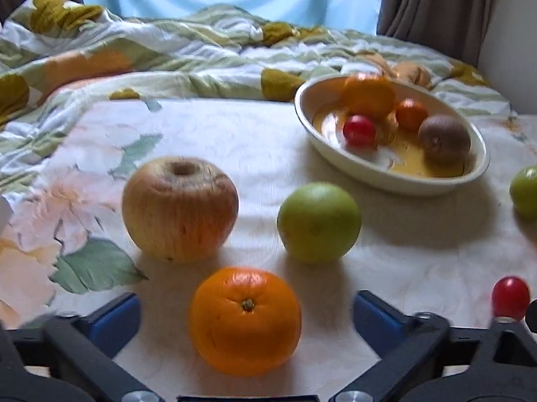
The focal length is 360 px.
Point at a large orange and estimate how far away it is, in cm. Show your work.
Position in the image: (245, 314)
Edge pixels: (188, 317), (301, 326)
Apparent size = sqrt((301 - 188)^2 + (326 - 317)^2) = 113 px
Real size ≈ 5.5 cm
Depth = focal length * real size / apparent size = 360 * 5.5 / 113 = 17.5 cm
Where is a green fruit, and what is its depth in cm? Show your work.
Position in the image: (318, 219)
Edge pixels: (277, 222), (360, 222)
Apparent size = 360 - 277 = 83 px
Real size ≈ 5.2 cm
Depth = focal length * real size / apparent size = 360 * 5.2 / 83 = 22.6 cm
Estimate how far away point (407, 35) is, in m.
1.256
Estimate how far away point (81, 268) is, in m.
0.223
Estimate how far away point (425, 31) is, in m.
1.225
